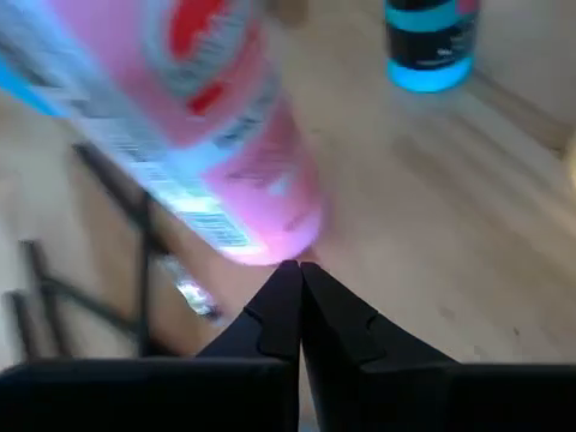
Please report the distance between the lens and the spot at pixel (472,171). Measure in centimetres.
14.5
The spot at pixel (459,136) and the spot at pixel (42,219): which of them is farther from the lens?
spot at pixel (42,219)
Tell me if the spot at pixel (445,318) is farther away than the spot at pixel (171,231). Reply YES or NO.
NO.
